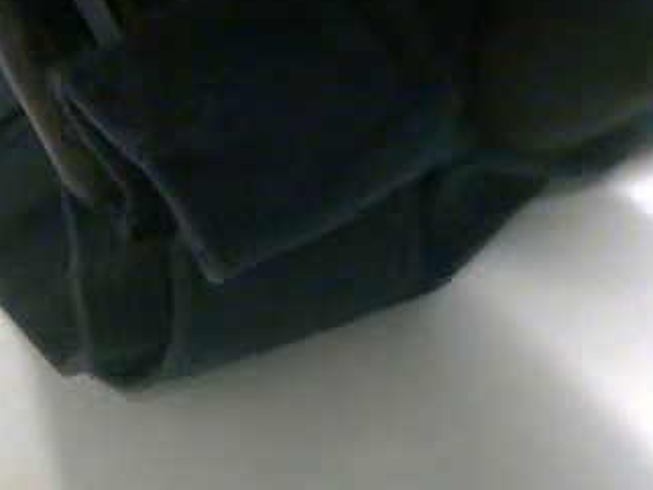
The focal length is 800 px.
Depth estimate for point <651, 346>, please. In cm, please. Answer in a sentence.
The estimated depth of point <651, 346> from the camera is 11.8 cm.
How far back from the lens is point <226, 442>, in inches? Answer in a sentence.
From the lens, point <226, 442> is about 4.8 in away.
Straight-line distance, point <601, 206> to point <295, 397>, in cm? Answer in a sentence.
The straight-line distance between point <601, 206> and point <295, 397> is 6.1 cm.
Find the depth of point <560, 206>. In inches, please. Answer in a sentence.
Point <560, 206> lies at roughly 5.4 in from the camera.
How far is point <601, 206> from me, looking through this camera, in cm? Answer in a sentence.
From the viewpoint of this photo, point <601, 206> is 13.6 cm away.
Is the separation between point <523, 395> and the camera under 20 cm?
yes
